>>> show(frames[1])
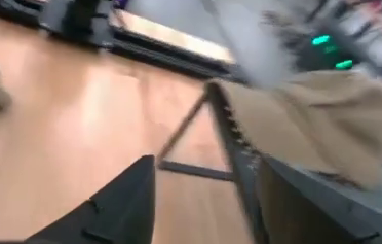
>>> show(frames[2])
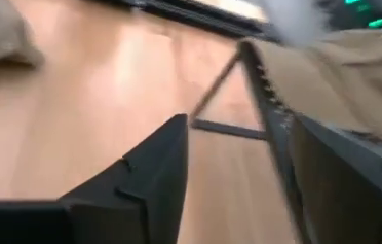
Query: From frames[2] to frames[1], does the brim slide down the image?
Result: yes
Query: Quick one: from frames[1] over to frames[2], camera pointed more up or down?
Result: down
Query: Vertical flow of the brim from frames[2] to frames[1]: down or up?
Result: down
